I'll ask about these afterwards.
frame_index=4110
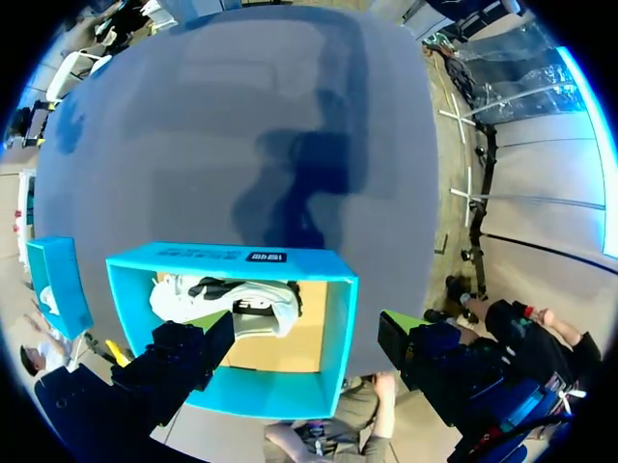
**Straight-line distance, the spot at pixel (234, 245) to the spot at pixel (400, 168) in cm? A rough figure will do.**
34 cm.

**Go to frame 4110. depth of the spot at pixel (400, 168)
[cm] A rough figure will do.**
35 cm.

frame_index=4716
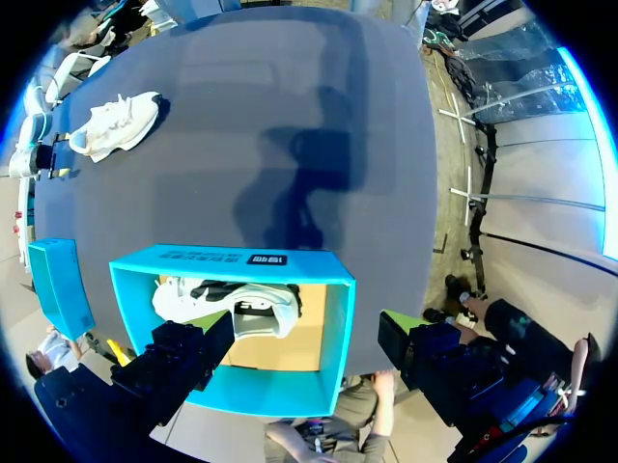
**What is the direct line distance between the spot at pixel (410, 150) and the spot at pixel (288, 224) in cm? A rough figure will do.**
29 cm.

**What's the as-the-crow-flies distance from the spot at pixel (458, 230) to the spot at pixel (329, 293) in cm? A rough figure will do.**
145 cm.

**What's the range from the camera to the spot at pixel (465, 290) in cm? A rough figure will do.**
124 cm.

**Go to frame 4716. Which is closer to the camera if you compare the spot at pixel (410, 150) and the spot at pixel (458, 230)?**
The spot at pixel (410, 150).

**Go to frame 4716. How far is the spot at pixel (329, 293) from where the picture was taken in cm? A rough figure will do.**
35 cm.

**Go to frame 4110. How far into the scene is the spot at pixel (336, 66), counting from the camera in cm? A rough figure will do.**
31 cm.

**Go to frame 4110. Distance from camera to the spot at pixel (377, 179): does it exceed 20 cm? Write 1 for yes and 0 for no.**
1

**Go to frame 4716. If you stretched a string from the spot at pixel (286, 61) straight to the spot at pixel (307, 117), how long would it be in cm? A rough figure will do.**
15 cm.

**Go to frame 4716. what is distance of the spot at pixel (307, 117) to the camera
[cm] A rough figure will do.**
33 cm.

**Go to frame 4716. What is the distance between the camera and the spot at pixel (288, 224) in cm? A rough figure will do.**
36 cm.

